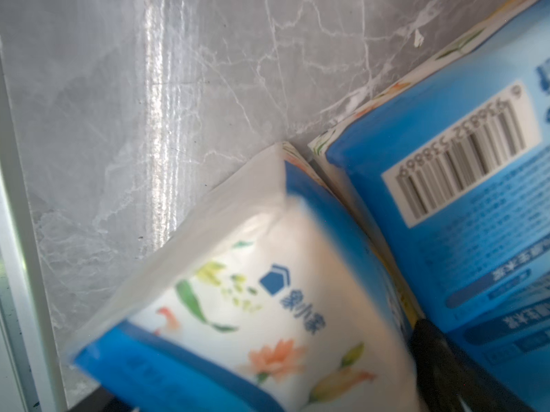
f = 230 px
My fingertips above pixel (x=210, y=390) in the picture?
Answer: yes
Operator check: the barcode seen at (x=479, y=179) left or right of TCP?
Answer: right
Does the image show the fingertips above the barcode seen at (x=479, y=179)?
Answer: no
